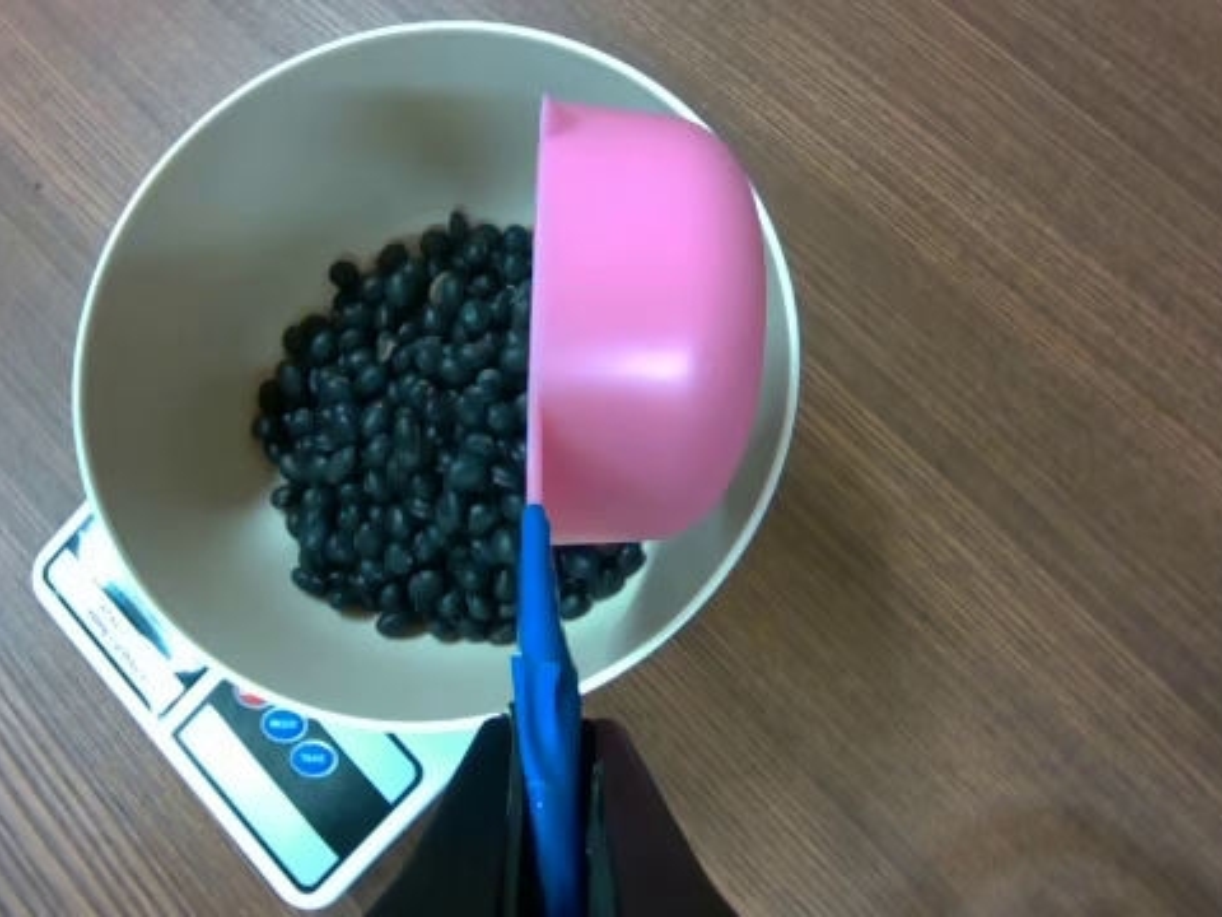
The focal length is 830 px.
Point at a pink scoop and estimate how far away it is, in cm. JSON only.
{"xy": [640, 332], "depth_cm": 12.4}
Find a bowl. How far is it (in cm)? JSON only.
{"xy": [156, 304], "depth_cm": 21.1}
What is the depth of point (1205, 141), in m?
0.281
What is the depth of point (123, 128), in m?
0.325
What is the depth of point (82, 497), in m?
0.298
